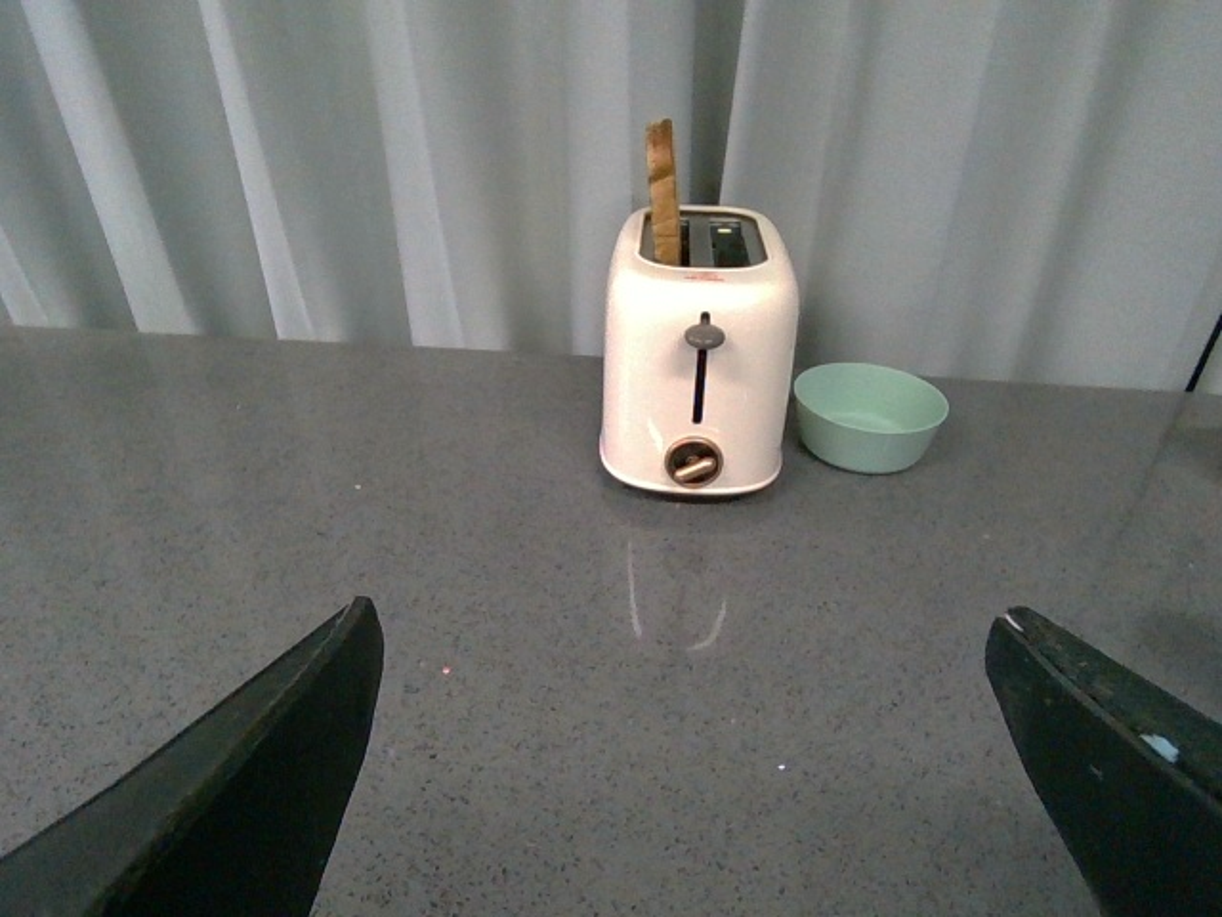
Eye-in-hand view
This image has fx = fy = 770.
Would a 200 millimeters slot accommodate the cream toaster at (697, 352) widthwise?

yes

